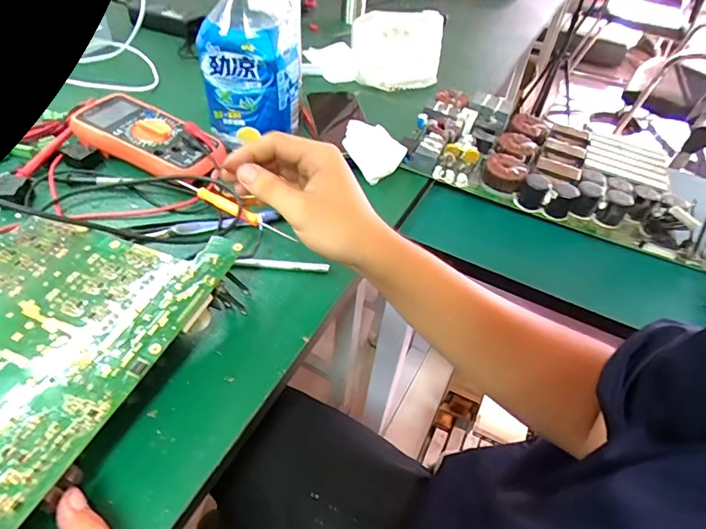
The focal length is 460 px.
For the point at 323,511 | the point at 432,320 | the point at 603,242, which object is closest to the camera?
the point at 432,320

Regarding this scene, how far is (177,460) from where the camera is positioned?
30.7 centimetres

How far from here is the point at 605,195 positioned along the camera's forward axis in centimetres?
52.8

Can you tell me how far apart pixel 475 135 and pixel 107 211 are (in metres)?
0.448

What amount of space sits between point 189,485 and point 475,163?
461mm

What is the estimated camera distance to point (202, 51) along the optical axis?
496 mm

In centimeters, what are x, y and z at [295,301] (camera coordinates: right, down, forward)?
(-5.2, 3.3, 40.8)

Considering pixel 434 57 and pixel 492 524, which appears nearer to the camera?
pixel 492 524

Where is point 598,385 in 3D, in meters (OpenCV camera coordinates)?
(0.185, 0.092, 0.345)

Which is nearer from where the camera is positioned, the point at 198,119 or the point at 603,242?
the point at 603,242

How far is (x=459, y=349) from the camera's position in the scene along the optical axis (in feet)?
1.197

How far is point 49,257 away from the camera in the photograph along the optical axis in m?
0.362

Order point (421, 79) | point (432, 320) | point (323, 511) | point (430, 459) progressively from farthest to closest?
point (430, 459) → point (421, 79) → point (323, 511) → point (432, 320)

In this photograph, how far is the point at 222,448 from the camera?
31.5 cm

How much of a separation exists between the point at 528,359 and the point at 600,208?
0.265 meters

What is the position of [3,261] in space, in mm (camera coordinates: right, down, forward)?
(-275, -3, 360)

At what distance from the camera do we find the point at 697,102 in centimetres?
150.4

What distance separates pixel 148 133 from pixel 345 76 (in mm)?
363

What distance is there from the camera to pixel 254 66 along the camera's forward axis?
488mm

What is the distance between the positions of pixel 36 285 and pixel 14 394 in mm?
93

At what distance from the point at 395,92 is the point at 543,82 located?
1723 millimetres

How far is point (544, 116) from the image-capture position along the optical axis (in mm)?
2623
